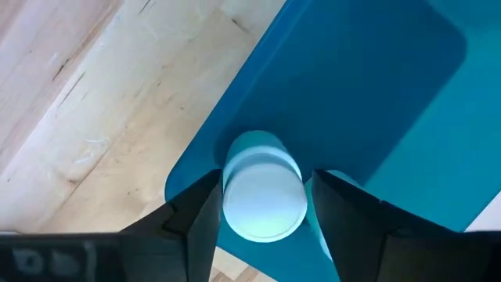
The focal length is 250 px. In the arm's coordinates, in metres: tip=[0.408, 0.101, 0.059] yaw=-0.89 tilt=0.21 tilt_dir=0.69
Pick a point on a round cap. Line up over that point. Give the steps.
Round cap: pixel (264, 202)
Where the gripper would land: (273, 181)
Offset right in the image ≈ -0.005 m
Offset up in the image ≈ -0.004 m
Image right, in the arm's axes = (cos(yaw), sin(yaw)) = (cos(-0.89), sin(-0.89)) = (0.629, -0.777)
Image up, in the arm's axes = (-sin(yaw), cos(yaw)) = (0.777, 0.629)
Move = offset right × image right + offset up × image up = -0.005 × (0.629, -0.777) + (-0.004) × (0.777, 0.629) = (-0.006, 0.001) m
Goal = tip + move = (0.408, 0.101) + (-0.006, 0.001) = (0.402, 0.102) m
Length of the move = √((-0.006)² + 0.001²) = 0.006 m
Already lined up (within 0.02 m)? 0.006 < 0.02, so yes
